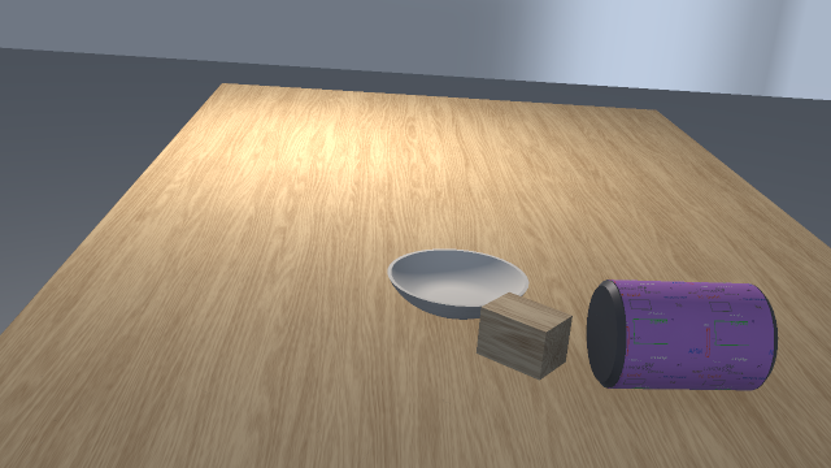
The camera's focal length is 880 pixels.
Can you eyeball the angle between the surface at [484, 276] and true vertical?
49 degrees

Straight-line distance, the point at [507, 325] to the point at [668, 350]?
11.1 cm

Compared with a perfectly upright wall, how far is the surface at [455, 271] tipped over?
50 degrees

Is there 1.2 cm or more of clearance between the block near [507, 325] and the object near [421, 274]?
no

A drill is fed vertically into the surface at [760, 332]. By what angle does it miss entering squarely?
58 degrees

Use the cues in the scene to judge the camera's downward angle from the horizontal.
21 degrees

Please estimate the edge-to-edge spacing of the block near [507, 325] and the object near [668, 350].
1.3 cm

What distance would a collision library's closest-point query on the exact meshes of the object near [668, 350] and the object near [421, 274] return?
6.2 cm

